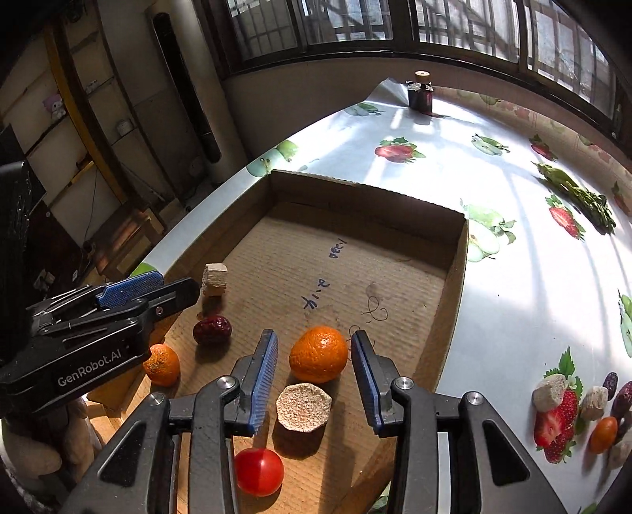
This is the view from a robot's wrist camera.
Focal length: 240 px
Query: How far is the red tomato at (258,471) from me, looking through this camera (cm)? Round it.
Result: 9
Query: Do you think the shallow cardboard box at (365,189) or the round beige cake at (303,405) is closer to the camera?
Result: round beige cake
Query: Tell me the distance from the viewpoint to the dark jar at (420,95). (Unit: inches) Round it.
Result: 15
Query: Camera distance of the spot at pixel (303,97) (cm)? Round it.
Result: 120
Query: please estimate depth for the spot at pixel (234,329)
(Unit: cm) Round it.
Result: 18
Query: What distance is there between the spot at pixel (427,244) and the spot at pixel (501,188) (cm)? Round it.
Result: 17
